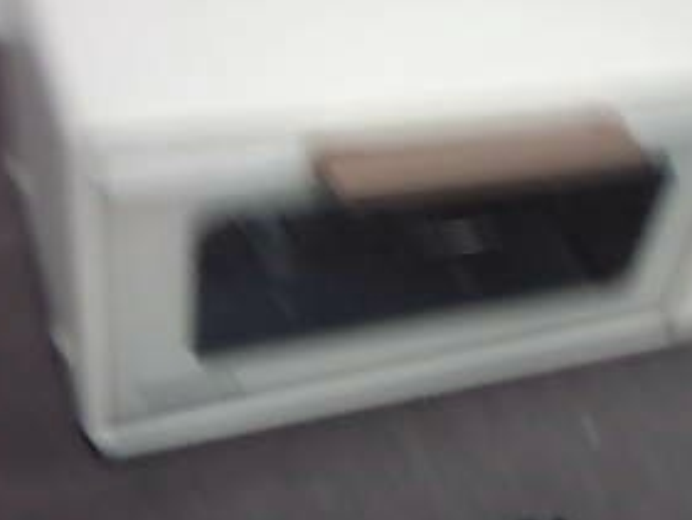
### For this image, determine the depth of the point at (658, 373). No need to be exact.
about 62 centimetres

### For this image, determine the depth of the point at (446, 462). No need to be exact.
about 56 centimetres

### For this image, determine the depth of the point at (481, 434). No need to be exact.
about 57 centimetres

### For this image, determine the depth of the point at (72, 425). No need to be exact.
about 55 centimetres

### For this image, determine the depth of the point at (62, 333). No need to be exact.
about 52 centimetres

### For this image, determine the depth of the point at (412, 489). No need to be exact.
about 54 centimetres

